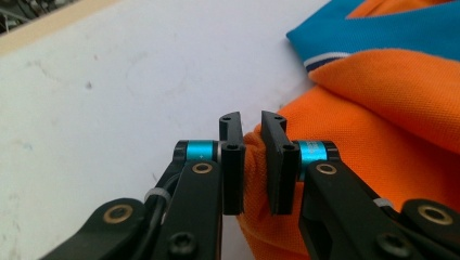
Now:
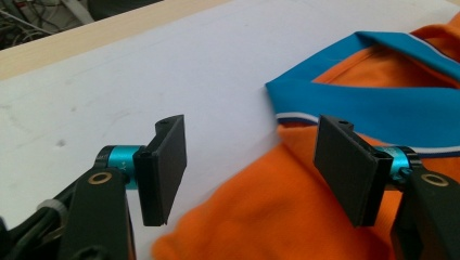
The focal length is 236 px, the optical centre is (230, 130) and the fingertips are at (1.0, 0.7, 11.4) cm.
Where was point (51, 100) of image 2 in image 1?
[75, 52]
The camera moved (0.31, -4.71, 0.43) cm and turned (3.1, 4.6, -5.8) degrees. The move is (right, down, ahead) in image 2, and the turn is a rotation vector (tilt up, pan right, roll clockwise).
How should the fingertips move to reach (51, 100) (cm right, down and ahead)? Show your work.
Match in image 1: (75, 52)
Lens distortion: small
Without the rotation = (75, 52) rotated by (-3.1, -4.6, 5.8) degrees = (58, 45)
Disparity in y = 45 − 100 = -55 px
Pixels from centre = 45 − 130 = -85 px
Depth = (focal length × move down − pixels from centre × move ahead) / disparity = (236 × (-4.71) − (-85) × 0.43) / (-55) = (-1111.56 − (-36.55)) / (-55) = -1075.01 / (-55) = 19.5 cm
Right of the camera = (x − centre x) × depth / focal length = (51 − 230) × 19.5 / 236 = -14.8 cm
Down from the camera = (y − centre y) × depth / focal length = (100 − 130) × 19.5 / 236 = -2.5 cm
From the fingertips = (right, down, depth) − fingertips = (-14.8, -2.5, 19.5) − (1.0, 0.7, 11.4) = (-15.8, -3.2, 8.1) cm
Between the fingers? no
